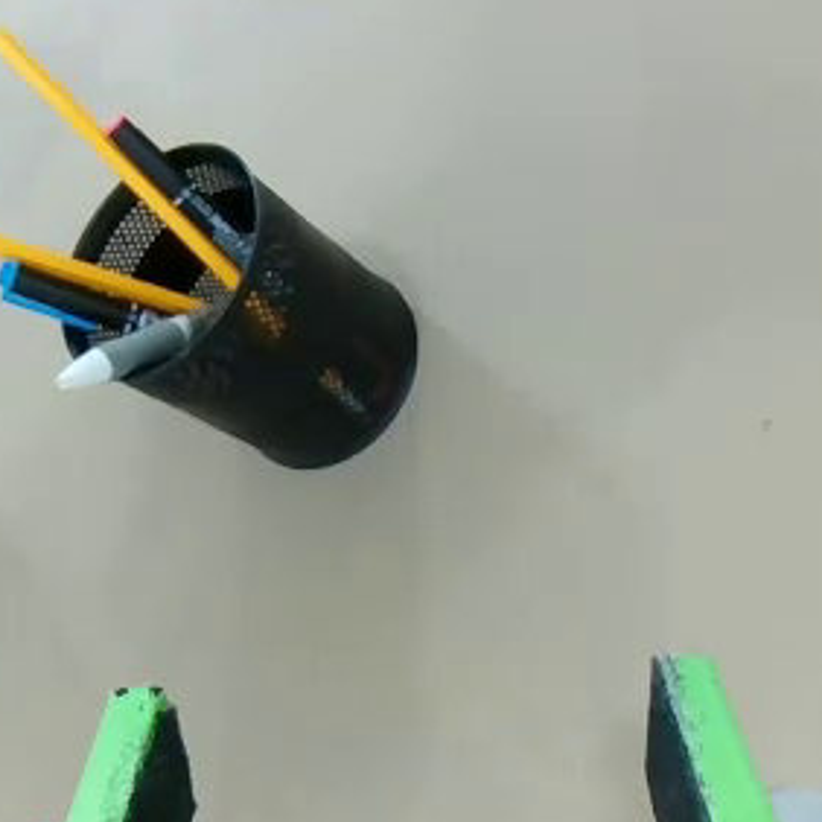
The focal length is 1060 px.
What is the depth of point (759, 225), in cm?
32.7
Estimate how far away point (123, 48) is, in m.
0.527
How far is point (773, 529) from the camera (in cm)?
30.0
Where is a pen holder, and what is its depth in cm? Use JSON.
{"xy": [298, 368], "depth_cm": 33.3}
